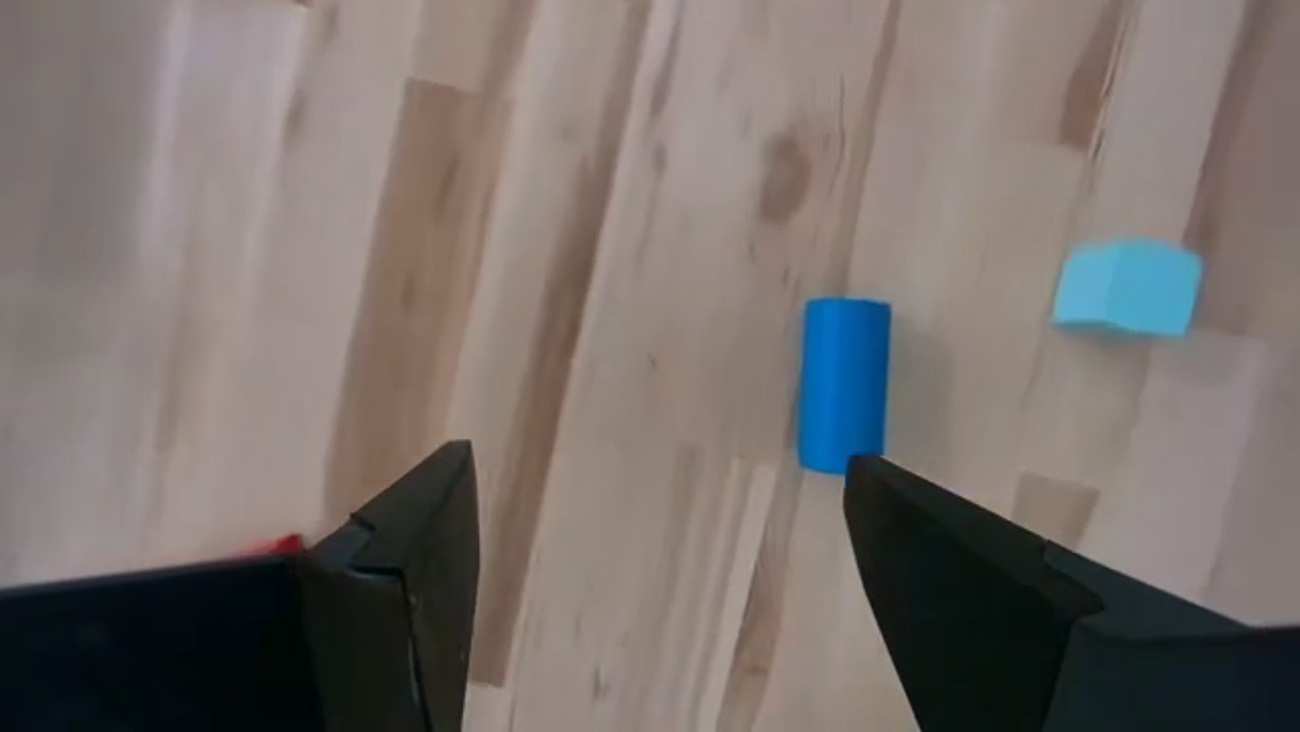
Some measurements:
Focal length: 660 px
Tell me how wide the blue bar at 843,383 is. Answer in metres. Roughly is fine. 0.03 m
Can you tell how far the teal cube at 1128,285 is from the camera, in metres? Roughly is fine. 0.23 m
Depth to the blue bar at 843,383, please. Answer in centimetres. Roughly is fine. 23 cm
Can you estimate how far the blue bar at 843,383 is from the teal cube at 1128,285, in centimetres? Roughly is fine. 11 cm
